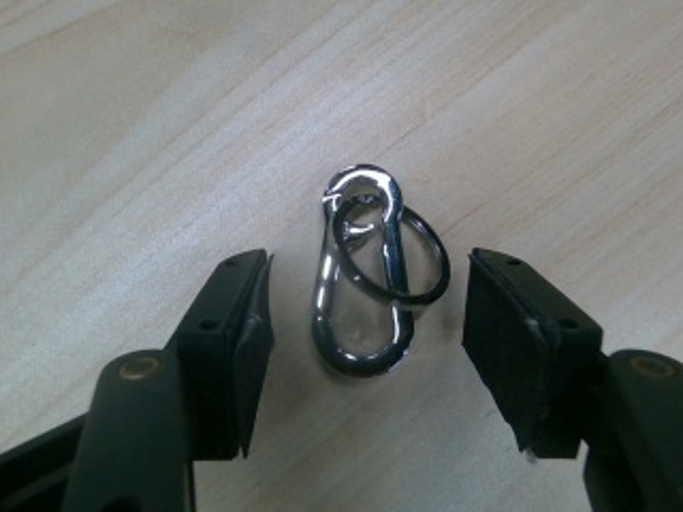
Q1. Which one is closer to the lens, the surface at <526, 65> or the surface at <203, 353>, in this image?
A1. the surface at <203, 353>

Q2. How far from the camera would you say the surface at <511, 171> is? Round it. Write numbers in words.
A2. twelve centimetres

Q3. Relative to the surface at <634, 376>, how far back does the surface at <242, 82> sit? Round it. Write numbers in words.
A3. five centimetres

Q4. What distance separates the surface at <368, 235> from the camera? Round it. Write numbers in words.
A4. eleven centimetres

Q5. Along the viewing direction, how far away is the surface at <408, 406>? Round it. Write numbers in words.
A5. eleven centimetres

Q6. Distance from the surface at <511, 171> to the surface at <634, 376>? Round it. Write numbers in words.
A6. seven centimetres

